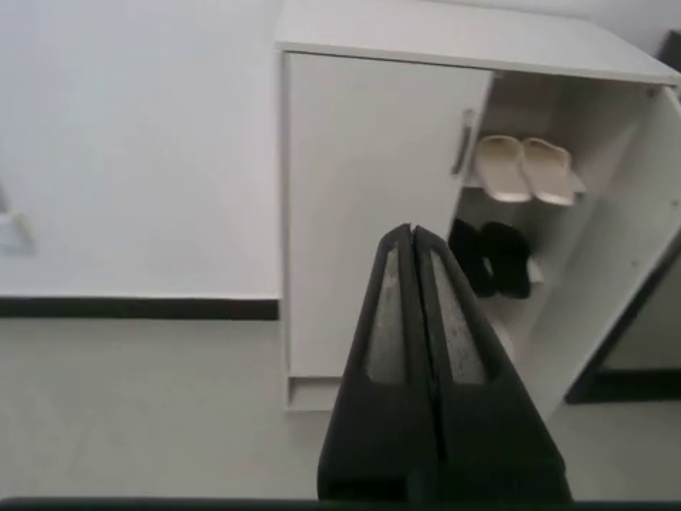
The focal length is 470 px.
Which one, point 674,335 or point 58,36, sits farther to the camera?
point 674,335

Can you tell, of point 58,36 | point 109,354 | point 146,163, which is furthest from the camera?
point 109,354

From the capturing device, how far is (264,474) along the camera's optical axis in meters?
1.054

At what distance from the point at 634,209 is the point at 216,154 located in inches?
32.20

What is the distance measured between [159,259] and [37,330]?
1.350 feet

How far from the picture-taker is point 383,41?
606 mm

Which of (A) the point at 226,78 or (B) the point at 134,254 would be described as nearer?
(A) the point at 226,78

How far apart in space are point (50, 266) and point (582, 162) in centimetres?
126.0

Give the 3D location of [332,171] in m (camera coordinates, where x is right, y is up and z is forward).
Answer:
(-0.011, 0.127, 0.699)

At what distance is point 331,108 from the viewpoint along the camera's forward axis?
2.081 ft

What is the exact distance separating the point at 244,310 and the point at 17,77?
0.724 metres

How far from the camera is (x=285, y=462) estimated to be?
1077mm

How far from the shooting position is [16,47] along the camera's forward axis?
88.2cm

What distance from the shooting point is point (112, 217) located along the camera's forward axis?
44.15 inches

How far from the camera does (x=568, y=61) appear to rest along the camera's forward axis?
62.2 centimetres

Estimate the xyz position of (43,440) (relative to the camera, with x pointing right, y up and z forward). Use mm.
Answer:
(-670, -419, 1082)

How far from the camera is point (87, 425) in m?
1.112

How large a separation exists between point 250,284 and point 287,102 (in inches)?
28.72

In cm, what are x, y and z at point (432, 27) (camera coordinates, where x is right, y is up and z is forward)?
(13.7, 34.2, 68.8)

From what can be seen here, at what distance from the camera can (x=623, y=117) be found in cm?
74.0

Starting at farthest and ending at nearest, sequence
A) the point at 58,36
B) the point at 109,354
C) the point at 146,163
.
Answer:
the point at 109,354
the point at 146,163
the point at 58,36

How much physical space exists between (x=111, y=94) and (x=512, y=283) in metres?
0.899

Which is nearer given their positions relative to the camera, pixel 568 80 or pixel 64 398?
pixel 568 80
